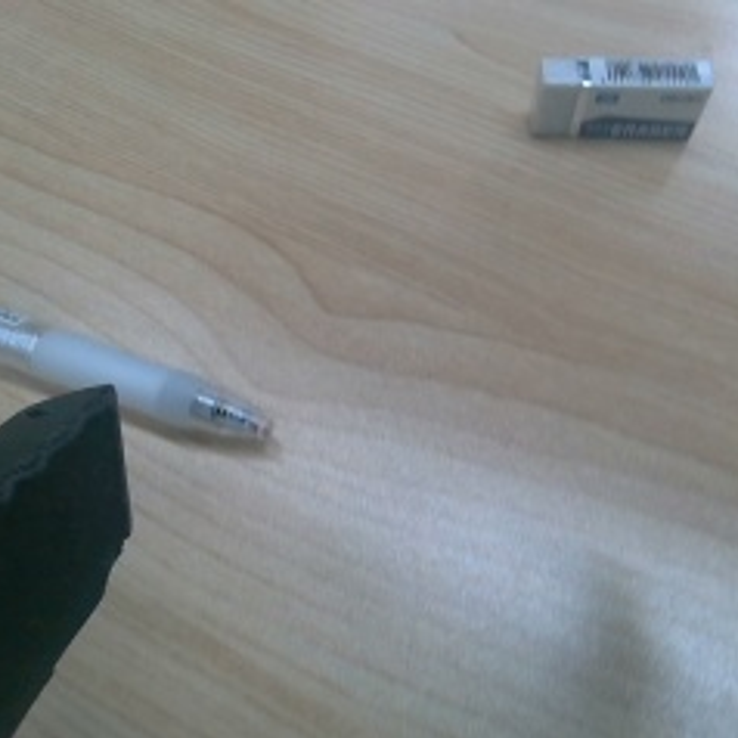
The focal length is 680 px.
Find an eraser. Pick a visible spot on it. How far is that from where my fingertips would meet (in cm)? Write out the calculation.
Where the fingertips would meet: pixel (430, 410), depth ≈ 11.2 cm
Eraser: pixel (624, 97), depth ≈ 17.3 cm
Ahead = object depth - fingertip depth = 17.3 - 11.2 = 6.1 cm
Right of the fingertips ≈ 5.5 cm
Down from the fingertips ≈ -7.7 cm
Total distance = √(ahead² + right² + down²) = √(6.1² + 5.5² + (-7.7)²) = 11.3 cm
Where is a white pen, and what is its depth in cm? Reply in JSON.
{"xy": [1, 330], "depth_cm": 14.9}
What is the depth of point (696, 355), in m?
0.150
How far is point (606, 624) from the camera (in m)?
0.124
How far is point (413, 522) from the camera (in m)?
0.134
